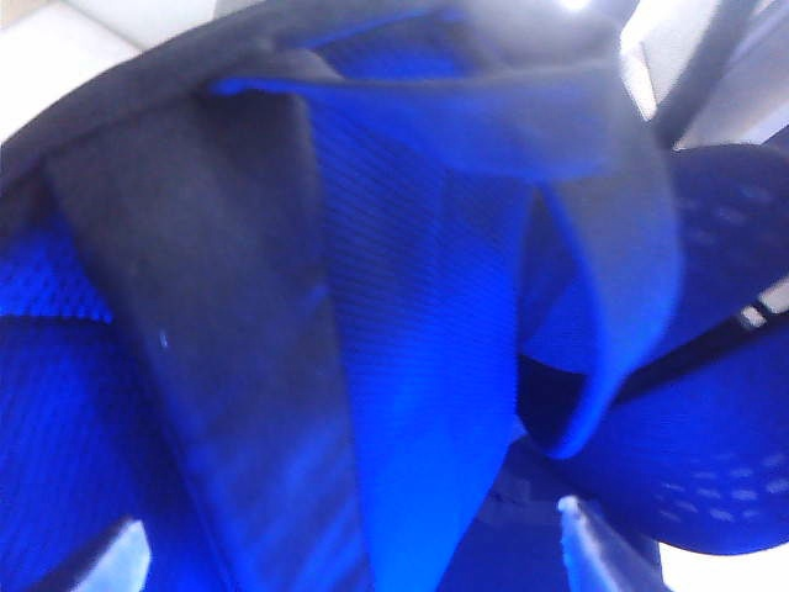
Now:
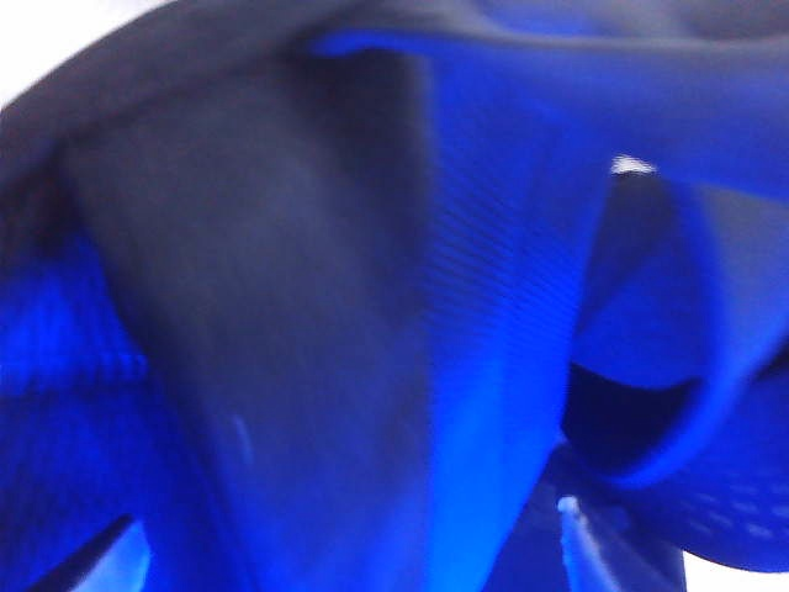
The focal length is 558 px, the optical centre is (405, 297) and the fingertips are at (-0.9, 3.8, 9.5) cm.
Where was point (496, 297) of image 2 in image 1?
[422, 287]
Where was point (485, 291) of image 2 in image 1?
[408, 280]
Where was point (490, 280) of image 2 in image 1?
[412, 271]
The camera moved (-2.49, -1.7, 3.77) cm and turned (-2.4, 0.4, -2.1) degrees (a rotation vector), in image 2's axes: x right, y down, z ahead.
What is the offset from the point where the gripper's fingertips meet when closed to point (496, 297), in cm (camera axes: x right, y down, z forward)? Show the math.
Same point in image 1: (422, 287)
Lens distortion: small
Corrected for the turn = (422, 287) rotated by (2.4, -0.4, 2.1) degrees = (419, 264)
Parallax in x = 419 - 496 = -77 px
Pixels from centre = 419 - 405 = 14 px
Depth = (focal length · move right - pixels from centre · move ahead) / parallax = (558 · (-2.49) - 14 · 3.77) / (-77) = (-1389.42 - 52.78) / (-77) = -1442.2 / (-77) = 18.7 cm
Right of the camera = (x - centre x) · depth / focal length = (496 - 405) · 18.7 / 558 = 3.0 cm
Down from the camera = (y - centre y) · depth / focal length = (297 - 297) · 18.7 / 558 = 0.0 cm
From the fingertips = (right, down, depth) - fingertips = (3.0, 0.0, 18.7) - (-0.9, 3.8, 9.5) = (3.9, -3.8, 9.2) cm
Would the fingertips close on that exact spot? no
